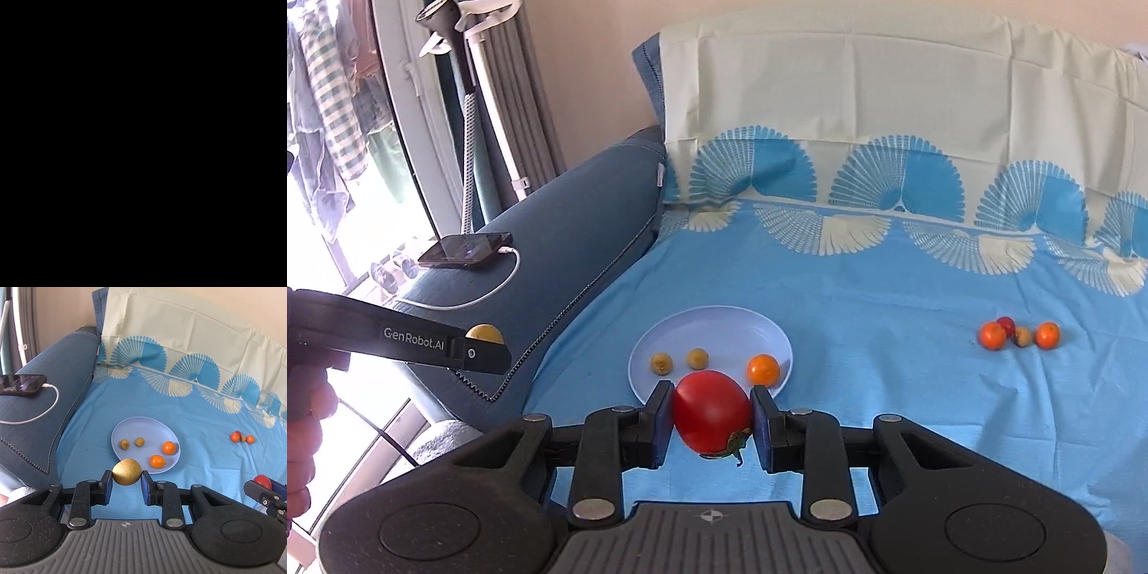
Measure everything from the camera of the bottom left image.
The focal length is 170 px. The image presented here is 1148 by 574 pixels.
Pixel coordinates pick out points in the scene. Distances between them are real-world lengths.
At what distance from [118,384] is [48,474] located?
454 mm

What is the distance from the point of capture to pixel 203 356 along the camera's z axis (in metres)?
0.702

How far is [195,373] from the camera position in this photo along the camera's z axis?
755 millimetres

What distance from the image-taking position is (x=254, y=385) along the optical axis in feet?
2.434

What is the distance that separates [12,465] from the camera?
0.215 m

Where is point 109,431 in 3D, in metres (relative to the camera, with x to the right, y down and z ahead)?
(-0.102, 0.002, 0.481)

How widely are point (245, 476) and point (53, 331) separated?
1218mm

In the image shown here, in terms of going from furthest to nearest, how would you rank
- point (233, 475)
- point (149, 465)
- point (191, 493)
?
point (233, 475), point (149, 465), point (191, 493)

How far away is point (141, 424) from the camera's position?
513 mm

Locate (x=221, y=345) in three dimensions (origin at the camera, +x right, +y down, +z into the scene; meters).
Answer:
(0.389, -0.411, 0.664)

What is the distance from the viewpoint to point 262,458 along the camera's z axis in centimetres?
55.3

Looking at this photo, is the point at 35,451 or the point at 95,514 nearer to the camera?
the point at 35,451

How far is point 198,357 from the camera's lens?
70.6 centimetres

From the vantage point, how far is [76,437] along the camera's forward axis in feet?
1.426

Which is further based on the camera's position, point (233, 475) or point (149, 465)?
point (233, 475)

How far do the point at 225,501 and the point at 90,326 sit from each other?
99.1 cm

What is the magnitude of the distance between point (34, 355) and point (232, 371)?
3.860ft

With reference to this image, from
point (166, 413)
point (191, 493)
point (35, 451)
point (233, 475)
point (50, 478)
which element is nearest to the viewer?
point (191, 493)

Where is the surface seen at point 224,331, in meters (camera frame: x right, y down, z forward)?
(0.400, -0.476, 0.618)

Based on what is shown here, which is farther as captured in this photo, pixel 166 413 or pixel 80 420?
pixel 166 413

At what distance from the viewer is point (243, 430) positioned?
63.7cm

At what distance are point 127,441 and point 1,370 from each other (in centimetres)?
78.1

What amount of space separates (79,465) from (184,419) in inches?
15.61
